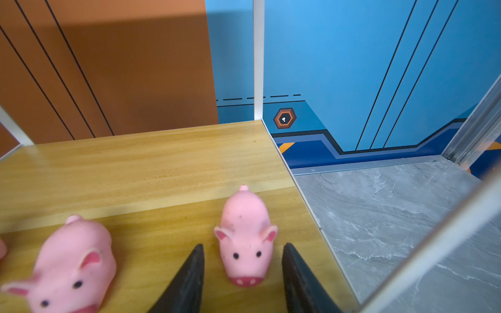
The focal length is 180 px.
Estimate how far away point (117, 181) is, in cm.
15.7
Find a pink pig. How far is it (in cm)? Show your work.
Position in the image: (246, 234)
Opposite edges: (217, 226), (273, 246)
Span in the image = √((273 - 217)² + (246 - 226)²) = 59 px
True span ≈ 2.9 cm
Depth = focal length × true span / span in the image = 180 × 2.9 / 59 = 8.8 cm
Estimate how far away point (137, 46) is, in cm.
26.5
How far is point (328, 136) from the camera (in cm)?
39.8
